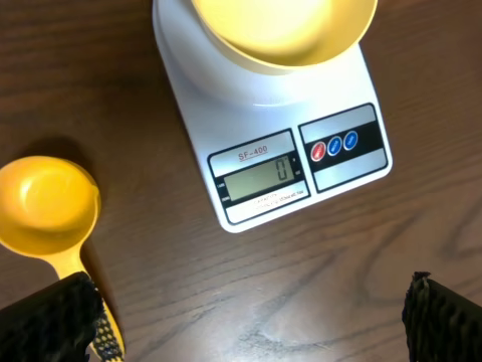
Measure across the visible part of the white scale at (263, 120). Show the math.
Real size ≈ 15.1 cm
Opposite edges: (184, 120), (363, 58)
Size in pixels = √((363 − 184)² + (120 − 58)²) = 189 px
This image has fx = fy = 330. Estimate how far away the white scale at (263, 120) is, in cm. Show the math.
Depth = focal length × real size / size in pixels = 330 × 15.1 / 189 = 26.4 cm
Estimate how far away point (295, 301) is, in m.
0.267
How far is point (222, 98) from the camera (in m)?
0.227
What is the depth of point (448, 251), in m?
0.297
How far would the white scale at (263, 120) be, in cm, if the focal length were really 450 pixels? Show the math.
Depth = focal length × real size / size in pixels = 450 × 15.1 / 189 = 36.0 cm
